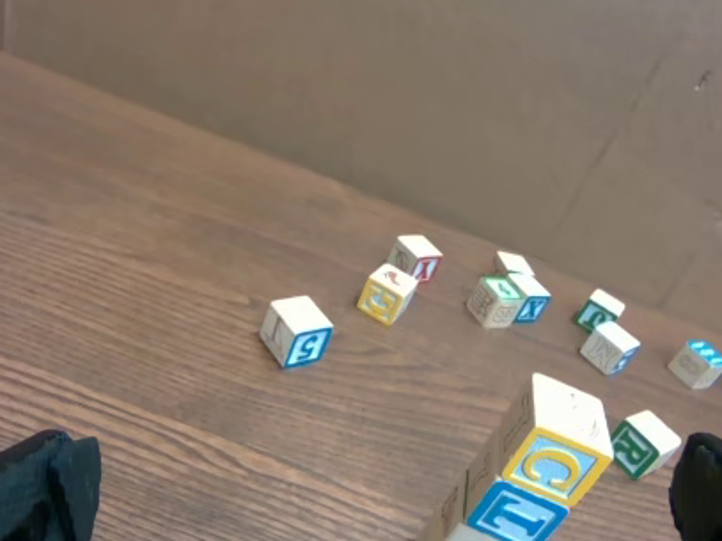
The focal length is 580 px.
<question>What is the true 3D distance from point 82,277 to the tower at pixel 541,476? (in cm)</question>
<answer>29.0</answer>
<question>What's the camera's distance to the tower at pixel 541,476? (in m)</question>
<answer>0.208</answer>
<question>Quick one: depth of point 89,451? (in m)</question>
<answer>0.095</answer>
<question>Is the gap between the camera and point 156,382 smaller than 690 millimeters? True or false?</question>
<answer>true</answer>
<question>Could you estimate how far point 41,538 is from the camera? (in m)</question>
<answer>0.082</answer>
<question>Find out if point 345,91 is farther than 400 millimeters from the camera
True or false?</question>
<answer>true</answer>
